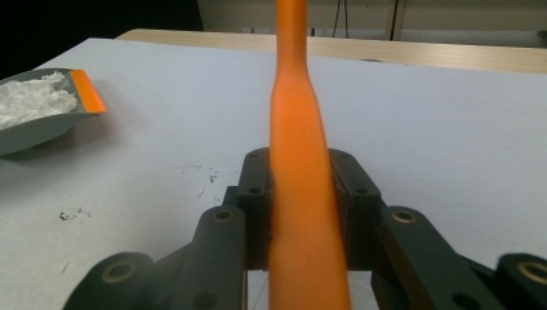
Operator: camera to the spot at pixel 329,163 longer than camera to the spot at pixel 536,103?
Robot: no
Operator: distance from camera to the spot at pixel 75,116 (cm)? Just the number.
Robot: 28.2
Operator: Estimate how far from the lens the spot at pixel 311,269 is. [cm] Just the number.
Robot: 7.4
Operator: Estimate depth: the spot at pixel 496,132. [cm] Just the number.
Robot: 23.2
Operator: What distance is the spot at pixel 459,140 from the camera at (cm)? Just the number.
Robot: 23.2
